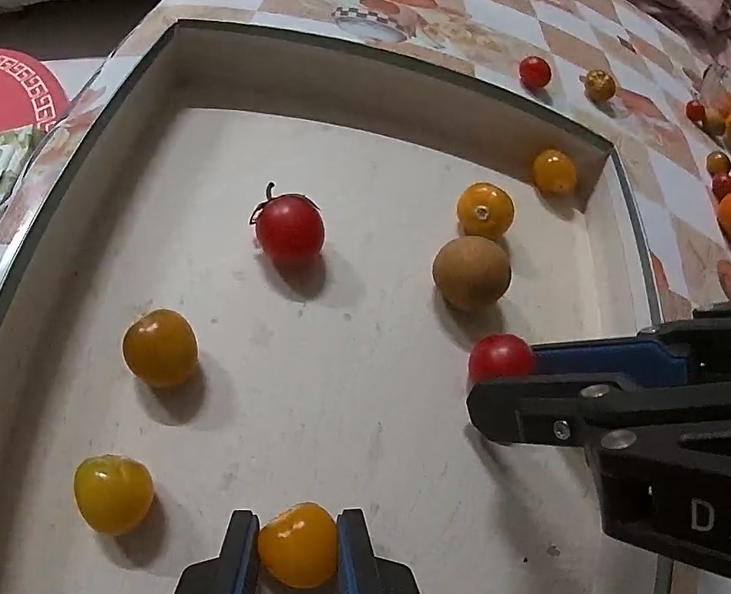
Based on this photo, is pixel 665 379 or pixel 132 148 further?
pixel 132 148

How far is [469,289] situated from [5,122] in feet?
1.824

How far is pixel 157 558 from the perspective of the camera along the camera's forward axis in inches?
4.18

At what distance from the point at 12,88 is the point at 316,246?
57.5 centimetres

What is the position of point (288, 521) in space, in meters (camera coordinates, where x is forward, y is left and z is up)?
(0.106, 0.018, -0.055)

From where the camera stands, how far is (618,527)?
0.066 meters

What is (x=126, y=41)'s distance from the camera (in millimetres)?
219

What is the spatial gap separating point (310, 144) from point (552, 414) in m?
0.143

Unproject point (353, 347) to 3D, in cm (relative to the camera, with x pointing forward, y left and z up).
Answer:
(15.1, 0.4, -1.6)

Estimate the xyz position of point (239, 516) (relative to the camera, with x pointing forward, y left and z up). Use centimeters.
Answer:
(10.6, 3.1, -5.4)

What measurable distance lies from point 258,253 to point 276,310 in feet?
0.077

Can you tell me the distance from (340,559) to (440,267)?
9.6 cm

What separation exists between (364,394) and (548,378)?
0.185 ft

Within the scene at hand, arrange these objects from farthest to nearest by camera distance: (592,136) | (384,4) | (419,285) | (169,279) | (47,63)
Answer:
1. (47,63)
2. (384,4)
3. (592,136)
4. (419,285)
5. (169,279)

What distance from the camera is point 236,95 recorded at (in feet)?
0.665

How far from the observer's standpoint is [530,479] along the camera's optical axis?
14.5 cm

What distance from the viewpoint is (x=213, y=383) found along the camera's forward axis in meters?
0.135

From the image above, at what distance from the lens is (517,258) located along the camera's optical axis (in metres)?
0.191

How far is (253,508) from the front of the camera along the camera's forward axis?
0.392 ft

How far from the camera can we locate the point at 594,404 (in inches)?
3.65

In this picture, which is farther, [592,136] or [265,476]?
[592,136]

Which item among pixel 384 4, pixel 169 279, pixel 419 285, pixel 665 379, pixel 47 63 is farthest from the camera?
pixel 47 63

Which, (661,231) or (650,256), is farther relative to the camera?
(661,231)
